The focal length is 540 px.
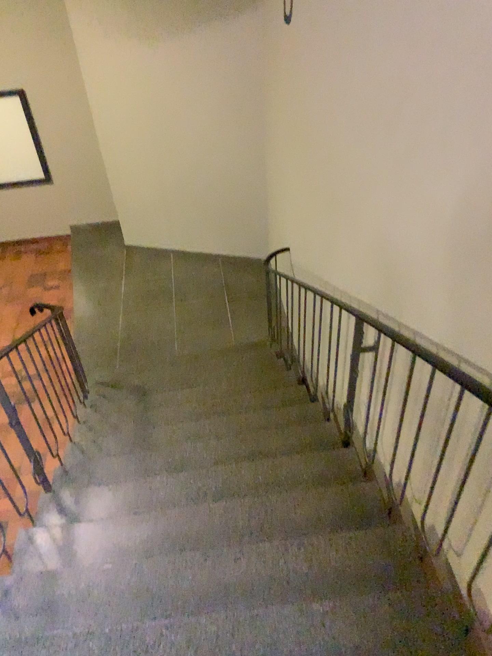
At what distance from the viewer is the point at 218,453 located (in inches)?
118

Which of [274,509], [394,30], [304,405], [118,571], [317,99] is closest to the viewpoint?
[394,30]

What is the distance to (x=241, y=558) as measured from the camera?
6.84 feet

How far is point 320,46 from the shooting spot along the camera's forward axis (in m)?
2.90

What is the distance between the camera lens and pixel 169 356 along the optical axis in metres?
4.94

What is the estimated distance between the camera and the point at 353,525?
2.26 meters

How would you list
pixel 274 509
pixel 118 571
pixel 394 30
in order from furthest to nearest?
pixel 274 509 → pixel 118 571 → pixel 394 30

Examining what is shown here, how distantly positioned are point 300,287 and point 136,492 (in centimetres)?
176

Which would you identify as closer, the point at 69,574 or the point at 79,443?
the point at 69,574

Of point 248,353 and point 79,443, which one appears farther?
point 248,353

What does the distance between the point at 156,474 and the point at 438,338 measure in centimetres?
168

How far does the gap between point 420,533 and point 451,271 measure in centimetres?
109

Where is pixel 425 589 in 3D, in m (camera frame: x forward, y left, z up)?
(1.83, -0.61, -0.90)

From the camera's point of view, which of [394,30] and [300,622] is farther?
[394,30]

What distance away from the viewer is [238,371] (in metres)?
4.38

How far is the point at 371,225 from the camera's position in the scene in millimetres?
2479

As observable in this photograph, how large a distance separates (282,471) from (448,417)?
43.1 inches

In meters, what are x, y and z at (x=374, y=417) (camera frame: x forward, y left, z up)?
(2.80, -0.66, -0.50)

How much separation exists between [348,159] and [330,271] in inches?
33.4

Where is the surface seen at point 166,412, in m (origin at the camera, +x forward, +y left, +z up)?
(3.71, 0.53, -0.63)

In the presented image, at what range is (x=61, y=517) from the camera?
249 cm

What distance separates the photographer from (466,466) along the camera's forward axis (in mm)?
1833

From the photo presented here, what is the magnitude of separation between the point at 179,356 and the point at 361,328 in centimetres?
251
